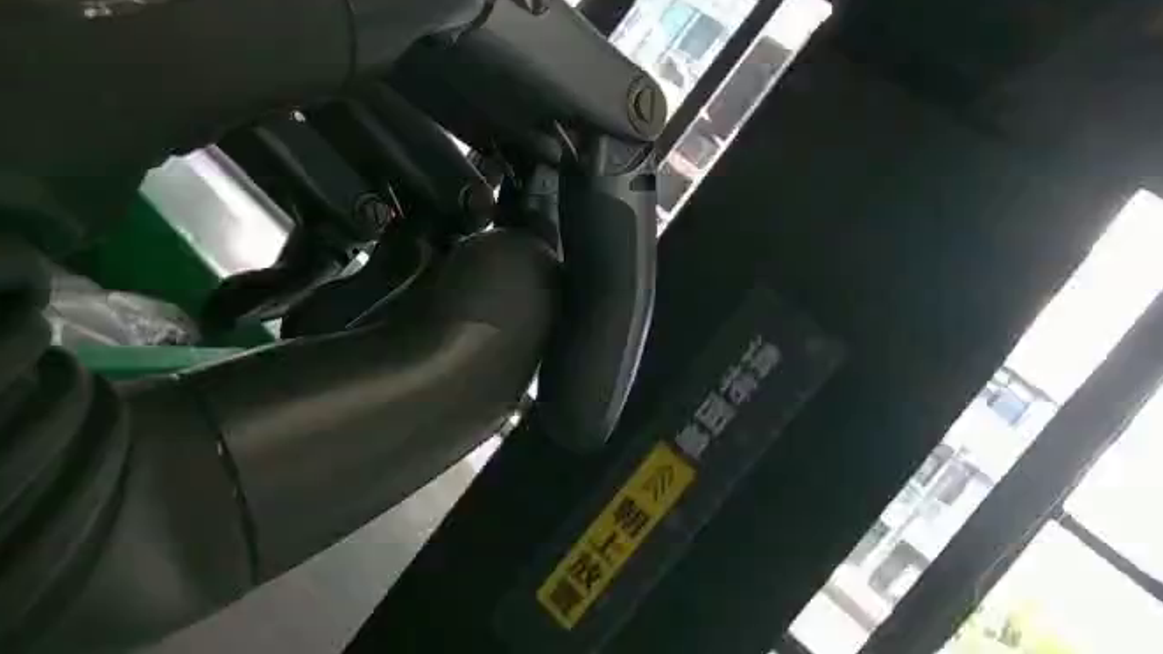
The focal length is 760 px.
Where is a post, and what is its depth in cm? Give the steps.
Pixel: (910, 252)
Edge pixels: (733, 141), (1004, 358)
Apparent span = √((1004 - 733)² + (358 - 141)²) = 347 px
Real span ≈ 17.2 cm
Distance = focal length × real span / apparent span = 760 × 17.2 / 347 = 37.7 cm
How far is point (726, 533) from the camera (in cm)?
37.9
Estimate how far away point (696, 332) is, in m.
0.397
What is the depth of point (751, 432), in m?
0.383
